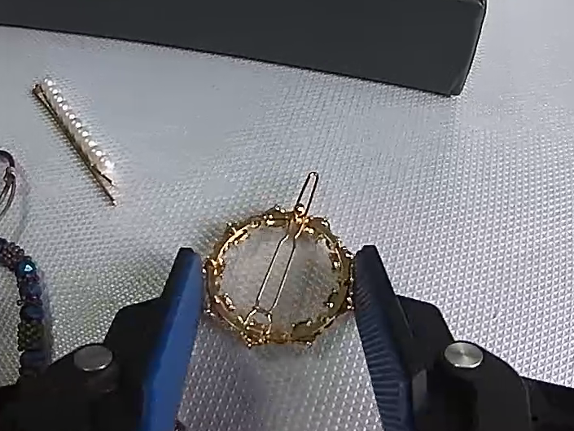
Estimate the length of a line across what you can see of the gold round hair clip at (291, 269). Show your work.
Actual span: about 3.9 cm
Opposite edges: (217, 319), (338, 239)
Span in the image = sqrt((338 - 217)^2 + (319 - 239)^2) = 145 px
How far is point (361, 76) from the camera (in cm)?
17.4
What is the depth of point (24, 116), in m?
0.175
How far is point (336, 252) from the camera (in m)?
0.132
